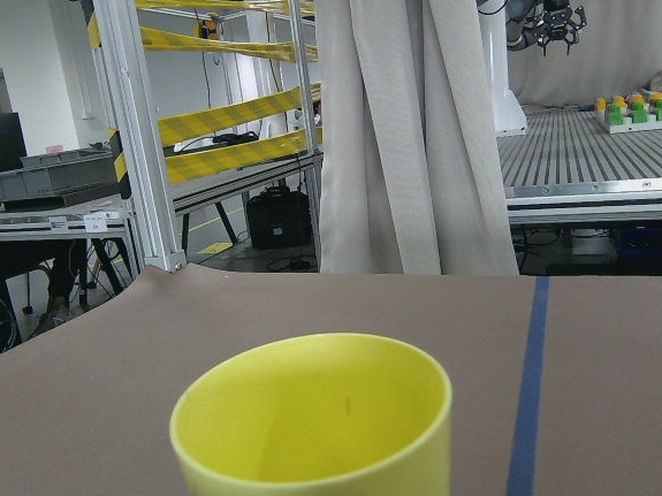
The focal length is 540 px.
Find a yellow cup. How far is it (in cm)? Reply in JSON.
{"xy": [329, 414], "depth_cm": 17.3}
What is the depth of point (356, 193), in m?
1.048
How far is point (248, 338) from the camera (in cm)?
40.6
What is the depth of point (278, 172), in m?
2.060
